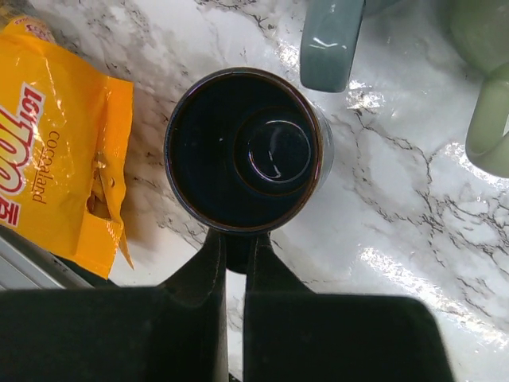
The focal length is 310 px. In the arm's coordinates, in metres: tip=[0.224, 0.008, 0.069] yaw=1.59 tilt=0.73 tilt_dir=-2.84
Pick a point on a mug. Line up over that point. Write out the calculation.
Mug: pixel (332, 20)
Spot straight below the gripper: (268, 207)
Offset right in the image ≈ 0.038 m
Offset up in the image ≈ 0.076 m
Image right, in the arm's axes = (cos(yaw), sin(yaw)) = (cos(1.59), sin(1.59)) = (-0.019, 1.000)
Image up, in the arm's axes = (-sin(yaw), cos(yaw)) = (-1.000, -0.019)
Move = offset right × image right + offset up × image up = 0.038 × (-0.019, 1.000) + 0.076 × (-1.000, -0.019) = (-0.077, 0.037) m
New position = tip + move = (0.224, 0.008) + (-0.077, 0.037) = (0.147, 0.045) m
Length of the move = √((-0.077)² + 0.037²) = 0.085 m
Lined up already (within 0.02 m)? 0.085 ≥ 0.02, so no
